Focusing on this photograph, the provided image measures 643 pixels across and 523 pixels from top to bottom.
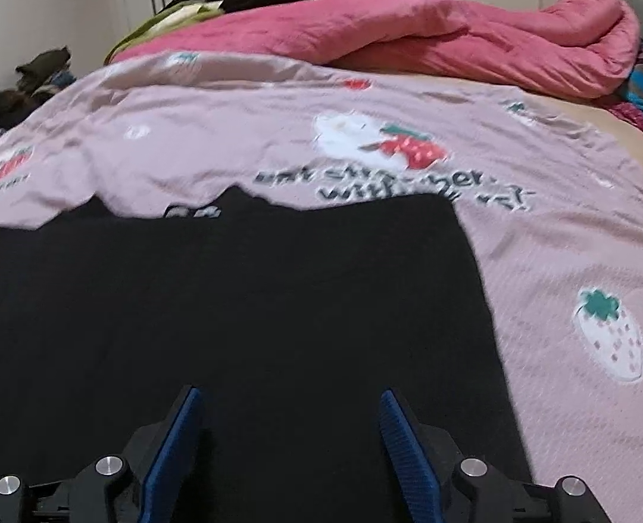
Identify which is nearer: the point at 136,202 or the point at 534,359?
the point at 534,359

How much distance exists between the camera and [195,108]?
17.91 inches

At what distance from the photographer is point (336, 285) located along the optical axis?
0.638 feet

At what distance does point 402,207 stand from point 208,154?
8.76 inches

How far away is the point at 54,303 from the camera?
0.184m

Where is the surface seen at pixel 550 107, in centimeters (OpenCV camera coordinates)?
(41.5, -28.8, 52.4)

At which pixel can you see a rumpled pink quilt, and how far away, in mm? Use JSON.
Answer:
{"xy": [443, 36], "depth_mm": 747}

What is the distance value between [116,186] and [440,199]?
0.943ft

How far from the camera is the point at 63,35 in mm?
1805

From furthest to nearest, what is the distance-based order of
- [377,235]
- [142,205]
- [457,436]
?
[142,205]
[377,235]
[457,436]

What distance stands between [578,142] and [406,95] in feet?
0.938

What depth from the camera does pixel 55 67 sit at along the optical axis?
1.534 metres

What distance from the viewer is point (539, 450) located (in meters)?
0.128

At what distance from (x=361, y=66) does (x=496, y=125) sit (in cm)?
39.8

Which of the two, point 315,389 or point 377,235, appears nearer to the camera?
point 315,389

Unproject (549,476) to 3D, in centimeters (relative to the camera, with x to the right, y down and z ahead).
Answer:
(10.3, 8.8, 11.6)

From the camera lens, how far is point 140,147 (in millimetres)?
378

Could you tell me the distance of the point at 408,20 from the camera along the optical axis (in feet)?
2.229
